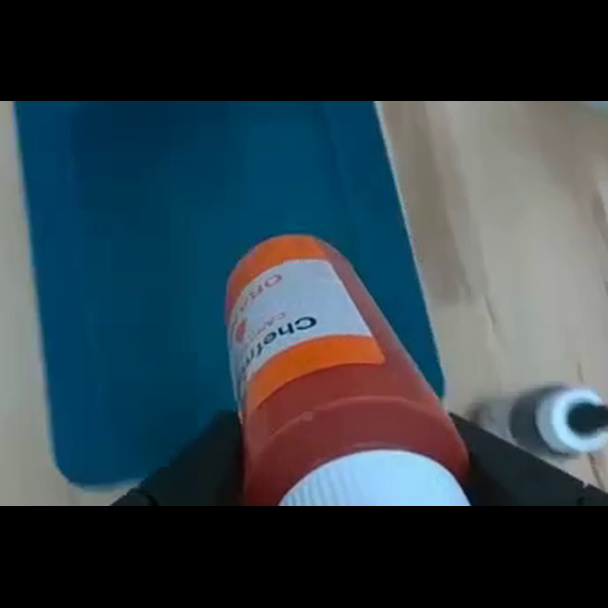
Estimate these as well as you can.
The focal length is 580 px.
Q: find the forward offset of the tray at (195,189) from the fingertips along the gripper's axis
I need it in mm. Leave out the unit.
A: 272
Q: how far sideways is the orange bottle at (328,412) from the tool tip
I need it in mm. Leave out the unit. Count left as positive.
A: +4
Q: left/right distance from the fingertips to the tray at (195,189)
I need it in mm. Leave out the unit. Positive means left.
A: +68
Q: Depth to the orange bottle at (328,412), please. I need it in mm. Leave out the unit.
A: 84
